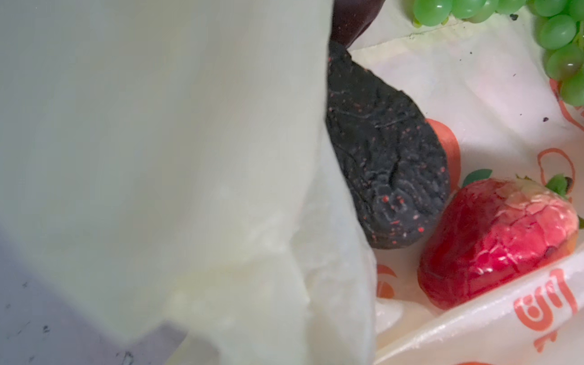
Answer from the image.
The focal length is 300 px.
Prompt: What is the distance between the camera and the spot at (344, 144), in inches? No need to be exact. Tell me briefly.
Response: Its depth is about 4 in.

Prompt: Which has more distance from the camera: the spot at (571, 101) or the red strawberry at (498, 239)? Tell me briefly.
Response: The spot at (571, 101) is deeper.

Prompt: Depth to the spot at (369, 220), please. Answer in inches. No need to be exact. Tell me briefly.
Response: I'd say 4 in.

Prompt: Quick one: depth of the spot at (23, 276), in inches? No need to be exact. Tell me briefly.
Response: Approximately 5 in.

